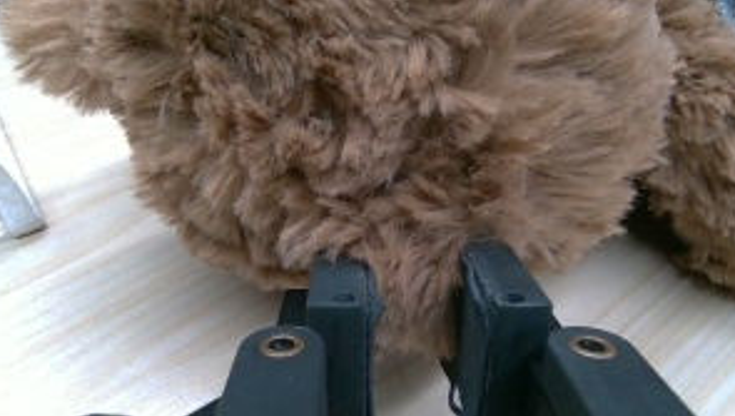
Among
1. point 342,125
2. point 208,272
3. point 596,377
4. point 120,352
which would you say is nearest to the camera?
point 596,377

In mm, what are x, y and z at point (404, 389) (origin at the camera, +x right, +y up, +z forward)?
(10, -47, 138)

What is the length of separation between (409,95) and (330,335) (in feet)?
0.130

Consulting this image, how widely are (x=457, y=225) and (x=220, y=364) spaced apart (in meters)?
0.082

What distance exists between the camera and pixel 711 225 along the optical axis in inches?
6.35

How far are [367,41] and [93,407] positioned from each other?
112 millimetres

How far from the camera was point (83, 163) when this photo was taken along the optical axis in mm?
216

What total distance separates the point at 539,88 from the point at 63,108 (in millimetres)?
234

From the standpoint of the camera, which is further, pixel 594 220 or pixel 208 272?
pixel 208 272

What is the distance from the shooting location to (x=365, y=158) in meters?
0.089

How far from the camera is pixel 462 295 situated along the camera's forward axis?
0.303 feet

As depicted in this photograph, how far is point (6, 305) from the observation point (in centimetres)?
15.6

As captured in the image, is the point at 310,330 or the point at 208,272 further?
the point at 208,272

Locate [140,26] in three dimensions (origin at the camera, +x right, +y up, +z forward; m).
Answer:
(-0.038, 0.030, 0.090)

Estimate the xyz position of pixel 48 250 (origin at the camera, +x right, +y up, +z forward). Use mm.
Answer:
(-106, -14, 175)

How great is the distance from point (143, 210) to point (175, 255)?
0.096ft

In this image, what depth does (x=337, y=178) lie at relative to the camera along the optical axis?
0.297 feet

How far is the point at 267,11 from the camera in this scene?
0.085 metres

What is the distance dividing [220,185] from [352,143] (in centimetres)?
2.5

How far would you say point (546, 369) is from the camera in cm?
6.8

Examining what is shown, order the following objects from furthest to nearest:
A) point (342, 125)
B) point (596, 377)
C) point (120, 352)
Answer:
point (120, 352) → point (342, 125) → point (596, 377)

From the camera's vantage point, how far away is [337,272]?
0.086 m
